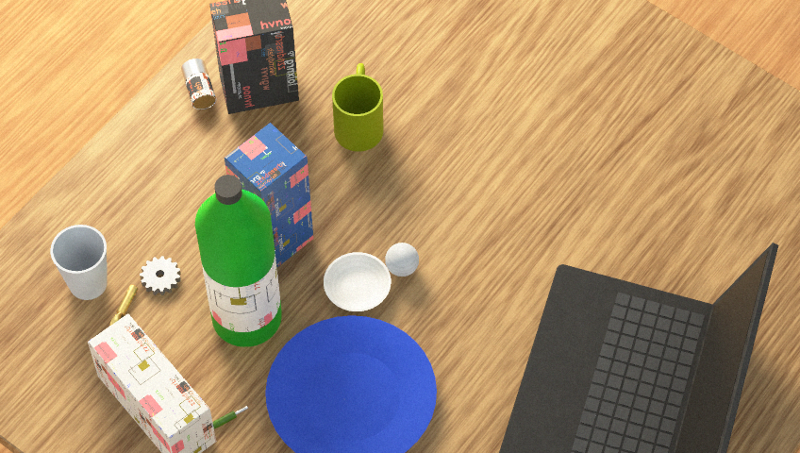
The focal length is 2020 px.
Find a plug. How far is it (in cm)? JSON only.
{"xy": [227, 417], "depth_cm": 245.2}
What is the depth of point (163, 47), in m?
3.60
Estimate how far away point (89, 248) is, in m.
2.53
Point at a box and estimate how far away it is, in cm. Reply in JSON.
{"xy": [276, 186], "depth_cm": 241.3}
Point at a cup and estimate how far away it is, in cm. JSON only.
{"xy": [81, 260], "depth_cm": 255.2}
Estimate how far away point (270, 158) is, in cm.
241.7
